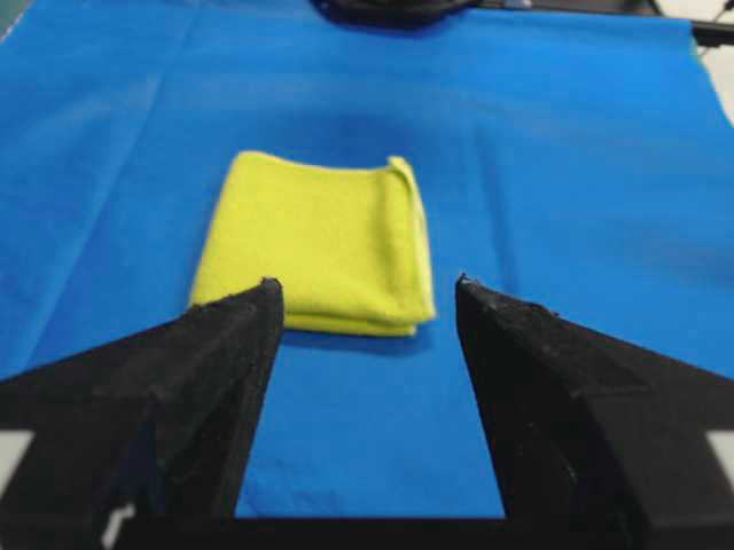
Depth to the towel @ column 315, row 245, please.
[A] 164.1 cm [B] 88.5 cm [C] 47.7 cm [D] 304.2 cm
[C] 47.7 cm
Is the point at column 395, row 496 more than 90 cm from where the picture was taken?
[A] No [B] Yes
[A] No
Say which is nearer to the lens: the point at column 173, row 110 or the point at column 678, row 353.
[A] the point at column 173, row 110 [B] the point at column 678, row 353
[B] the point at column 678, row 353
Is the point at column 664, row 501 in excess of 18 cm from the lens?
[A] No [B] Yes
[A] No
